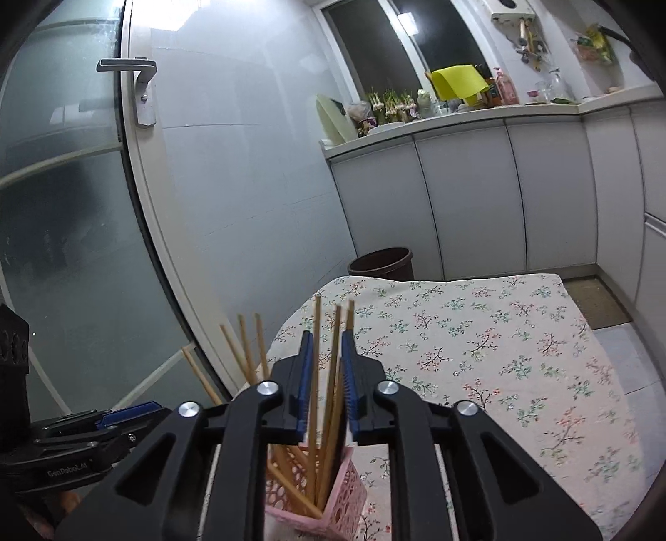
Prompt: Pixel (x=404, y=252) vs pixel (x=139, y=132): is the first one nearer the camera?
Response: no

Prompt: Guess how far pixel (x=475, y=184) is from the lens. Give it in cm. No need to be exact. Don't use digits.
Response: eighty-five centimetres

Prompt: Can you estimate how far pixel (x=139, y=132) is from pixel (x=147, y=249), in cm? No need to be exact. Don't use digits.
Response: twenty centimetres

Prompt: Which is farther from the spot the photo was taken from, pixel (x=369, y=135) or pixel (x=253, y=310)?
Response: pixel (x=369, y=135)

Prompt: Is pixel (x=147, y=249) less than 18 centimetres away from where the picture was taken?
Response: no

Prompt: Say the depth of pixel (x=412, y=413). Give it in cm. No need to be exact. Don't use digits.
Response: seven centimetres

